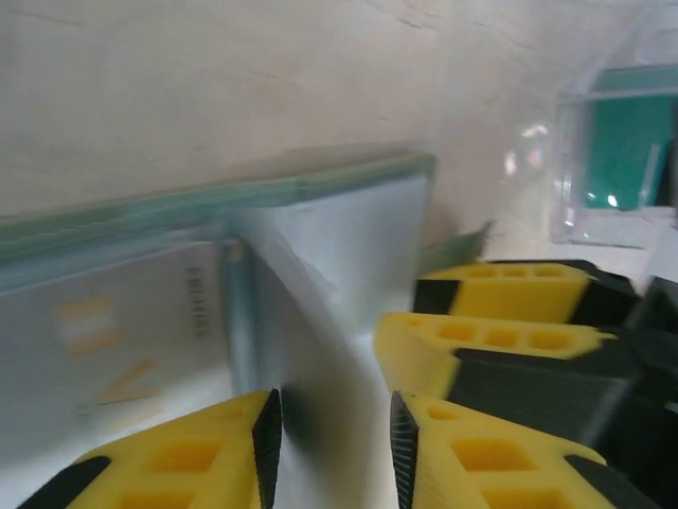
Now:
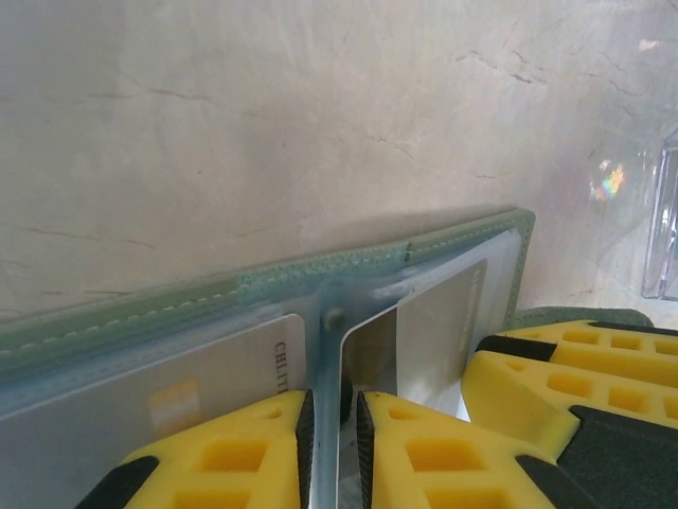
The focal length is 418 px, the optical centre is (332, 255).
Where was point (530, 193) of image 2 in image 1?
[429, 136]
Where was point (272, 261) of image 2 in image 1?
[169, 189]
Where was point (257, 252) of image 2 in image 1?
[153, 180]
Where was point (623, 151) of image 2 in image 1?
[520, 99]
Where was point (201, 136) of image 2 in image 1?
[82, 63]
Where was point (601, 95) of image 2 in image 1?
[493, 45]
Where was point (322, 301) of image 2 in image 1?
[222, 228]
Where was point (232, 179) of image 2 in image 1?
[119, 107]
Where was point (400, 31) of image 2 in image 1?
out of view
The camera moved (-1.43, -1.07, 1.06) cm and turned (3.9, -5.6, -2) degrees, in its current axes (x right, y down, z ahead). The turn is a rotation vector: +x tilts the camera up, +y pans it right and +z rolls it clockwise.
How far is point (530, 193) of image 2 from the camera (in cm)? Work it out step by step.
Same point in image 1: (429, 136)
Lens distortion: small
Corrected for the turn = (429, 136) rotated by (-3.9, 5.6, 2) degrees = (475, 168)
Disparity in x = 475 - 530 = -55 px
Pixels from centre = 475 - 332 = 143 px
Depth = (focal length * move right - pixels from centre * move ahead) / disparity = (418 * (-1.43) - 143 * 1.06) / (-55) = (-597.74 - 151.58) / (-55) = -749.32 / (-55) = 13.6 cm
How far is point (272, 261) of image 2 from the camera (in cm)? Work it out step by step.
Same point in image 1: (169, 189)
Lens distortion: small
Corrected for the turn = (169, 189) rotated by (-3.9, 5.6, 2) degrees = (217, 215)
Disparity in x = 217 - 272 = -55 px
Pixels from centre = 217 - 332 = -115 px
Depth = (focal length * move right - pixels from centre * move ahead) / disparity = (418 * (-1.43) - (-115) * 1.06) / (-55) = (-597.74 - (-121.9)) / (-55) = -475.84 / (-55) = 8.7 cm
